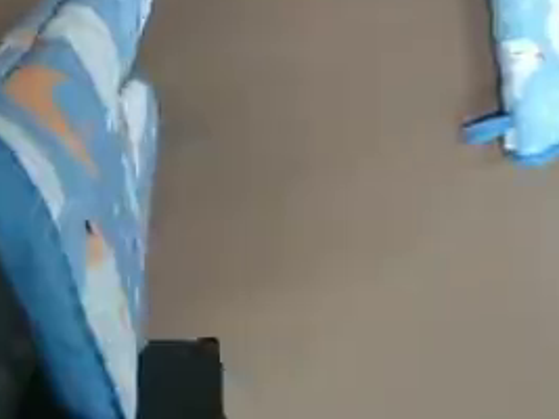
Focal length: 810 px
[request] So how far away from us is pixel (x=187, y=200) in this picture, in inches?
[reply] about 17.9 in
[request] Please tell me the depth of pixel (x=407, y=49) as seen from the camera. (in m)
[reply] about 0.465 m
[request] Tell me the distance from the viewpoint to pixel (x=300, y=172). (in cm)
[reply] about 47.6 cm
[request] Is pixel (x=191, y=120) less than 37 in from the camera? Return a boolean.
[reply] true
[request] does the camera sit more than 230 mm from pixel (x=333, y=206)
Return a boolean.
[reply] true
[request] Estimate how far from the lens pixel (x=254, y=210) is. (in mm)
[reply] about 475 mm
